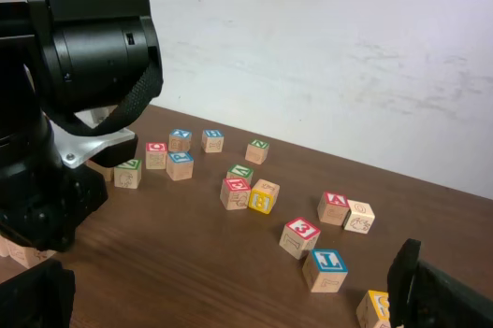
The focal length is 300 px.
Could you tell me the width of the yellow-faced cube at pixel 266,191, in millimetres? 31 millimetres
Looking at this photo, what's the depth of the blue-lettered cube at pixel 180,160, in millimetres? 437 millimetres
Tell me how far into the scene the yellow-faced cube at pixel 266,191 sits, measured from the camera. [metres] 0.40 metres
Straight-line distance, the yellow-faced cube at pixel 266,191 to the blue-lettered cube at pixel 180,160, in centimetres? 13 centimetres
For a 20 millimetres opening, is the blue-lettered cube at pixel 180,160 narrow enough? nope
